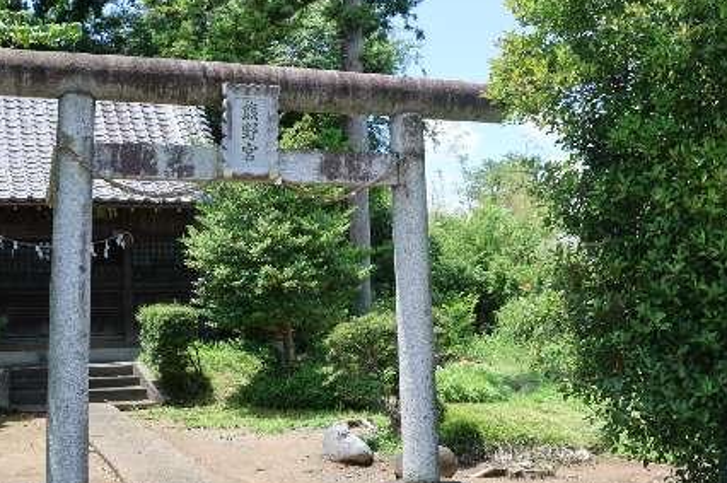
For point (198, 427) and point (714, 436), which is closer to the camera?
point (714, 436)

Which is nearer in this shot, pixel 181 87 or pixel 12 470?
pixel 181 87

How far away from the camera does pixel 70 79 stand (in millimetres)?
6392

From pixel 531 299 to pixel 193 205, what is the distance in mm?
11845

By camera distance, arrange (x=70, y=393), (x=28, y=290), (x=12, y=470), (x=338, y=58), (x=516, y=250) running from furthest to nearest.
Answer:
(x=338, y=58), (x=28, y=290), (x=12, y=470), (x=516, y=250), (x=70, y=393)

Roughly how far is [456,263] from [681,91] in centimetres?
1831

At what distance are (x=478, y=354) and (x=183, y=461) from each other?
1002cm

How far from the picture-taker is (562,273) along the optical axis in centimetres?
699

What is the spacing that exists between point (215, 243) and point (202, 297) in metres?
1.23

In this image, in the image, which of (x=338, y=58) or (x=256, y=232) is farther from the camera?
(x=338, y=58)

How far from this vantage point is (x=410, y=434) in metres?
7.25

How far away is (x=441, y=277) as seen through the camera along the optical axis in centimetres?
2436

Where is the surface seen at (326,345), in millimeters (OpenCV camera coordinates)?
(-558, 1578, 13788)

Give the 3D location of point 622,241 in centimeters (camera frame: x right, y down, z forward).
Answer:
(183, 0, 659)

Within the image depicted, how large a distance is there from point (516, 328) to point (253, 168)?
8.31 feet

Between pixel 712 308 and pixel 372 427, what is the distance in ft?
23.1

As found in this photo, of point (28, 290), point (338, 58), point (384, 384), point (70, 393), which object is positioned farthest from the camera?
point (338, 58)

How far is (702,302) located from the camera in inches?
243

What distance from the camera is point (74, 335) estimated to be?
20.5 ft

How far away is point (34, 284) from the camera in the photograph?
60.6 ft

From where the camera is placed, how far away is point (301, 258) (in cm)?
1565

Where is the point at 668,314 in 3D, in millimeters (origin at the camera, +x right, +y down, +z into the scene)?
(2074, 503, 6321)

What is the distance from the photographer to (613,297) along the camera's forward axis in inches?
261
